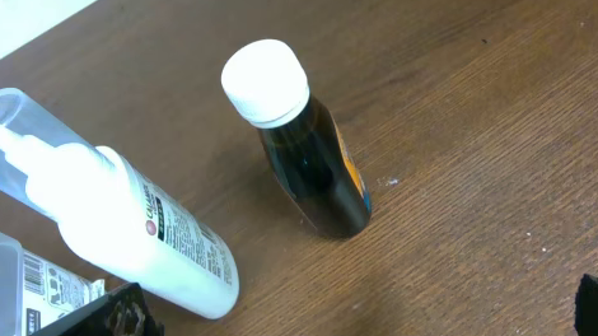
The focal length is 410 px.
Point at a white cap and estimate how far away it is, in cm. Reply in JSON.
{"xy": [265, 84], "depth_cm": 15.0}
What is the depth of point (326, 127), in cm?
18.0
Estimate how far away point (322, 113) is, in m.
0.178
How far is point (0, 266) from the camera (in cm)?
18.2
